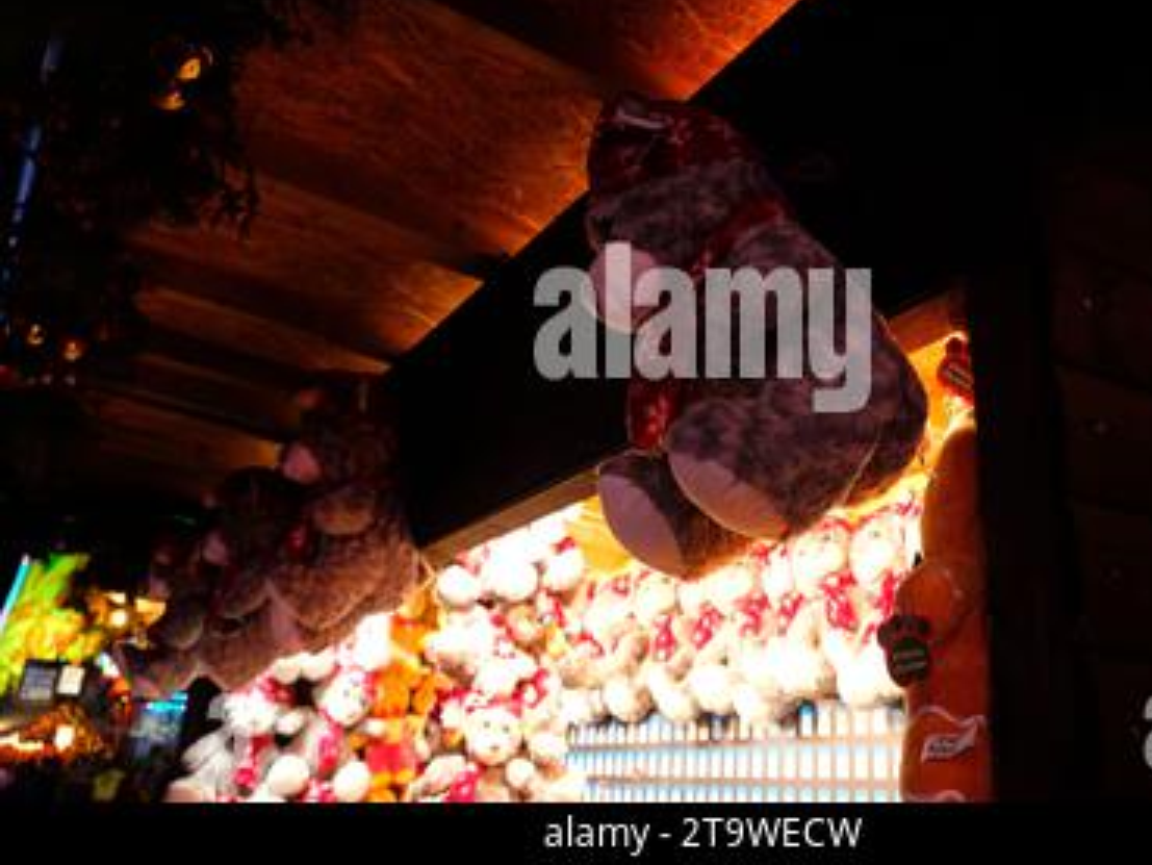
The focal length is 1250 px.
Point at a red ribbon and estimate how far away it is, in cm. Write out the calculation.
Pixel: (675, 391)
Edges: (635, 448), (757, 198)
Size in the image = √((757 − 635)² + (448 − 198)²) = 278 px
Physical size ≈ 38.9 cm
Depth = focal length × physical size ÷ size in the image = 1250 × 38.9 ÷ 278 = 174.9 cm
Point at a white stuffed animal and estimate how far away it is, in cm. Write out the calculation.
Pixel: (800, 654)
Edges: (797, 598), (803, 701)
Size in the image = √((803 − 797)² + (701 − 598)²) = 103 px
Physical size ≈ 26.6 cm
Depth = focal length × physical size ÷ size in the image = 1250 × 26.6 ÷ 103 = 322.8 cm
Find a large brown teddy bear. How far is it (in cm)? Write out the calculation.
Pixel: (725, 423)
Edges: (657, 104), (782, 535)
Size in the image = √((782 − 657)² + (535 − 104)²) = 449 px
Physical size ≈ 59.8 cm
Depth = focal length × physical size ÷ size in the image = 1250 × 59.8 ÷ 449 = 166.5 cm
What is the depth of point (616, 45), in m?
2.322
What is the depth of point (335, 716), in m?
4.258
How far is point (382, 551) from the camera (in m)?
3.370
